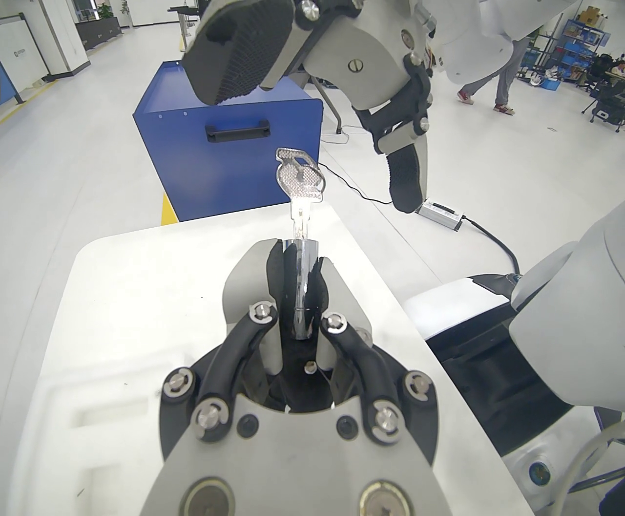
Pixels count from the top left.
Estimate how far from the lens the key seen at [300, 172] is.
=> 13.8 cm
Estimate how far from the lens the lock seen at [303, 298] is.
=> 11.6 cm
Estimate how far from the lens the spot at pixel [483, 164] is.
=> 208.3 cm
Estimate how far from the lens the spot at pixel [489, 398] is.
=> 58.1 cm
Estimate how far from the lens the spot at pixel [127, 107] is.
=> 268.8 cm
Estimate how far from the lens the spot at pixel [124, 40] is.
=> 514.7 cm
